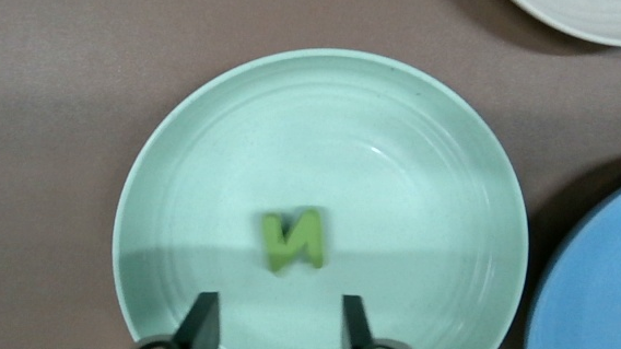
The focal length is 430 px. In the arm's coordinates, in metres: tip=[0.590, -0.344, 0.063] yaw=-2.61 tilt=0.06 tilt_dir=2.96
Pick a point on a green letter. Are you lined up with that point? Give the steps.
Green letter: at (294, 239)
Going straight down, the gripper lands at: (281, 271)
Gap right in the picture ≈ 0.007 m
Gap up in the picture ≈ 0.021 m
Picture right, in the arm's axes = (cos(yaw), sin(yaw)) = (cos(-2.61), sin(-2.61)) = (-0.862, -0.507)
Picture up, in the arm's axes = (-sin(yaw), cos(yaw)) = (0.507, -0.862)
Move = gap right * picture right + gap up * picture up = 0.007 * (-0.862, -0.507) + 0.021 * (0.507, -0.862) = (0.005, -0.022) m
Target = tip + move = (0.590, -0.344) + (0.005, -0.022) = (0.595, -0.366) m
Distance to move = sqrt(0.005^2 + (-0.022)^2) = 0.023 m
Lined up (within 0.02 m)? 0.023 >= 0.02, so no
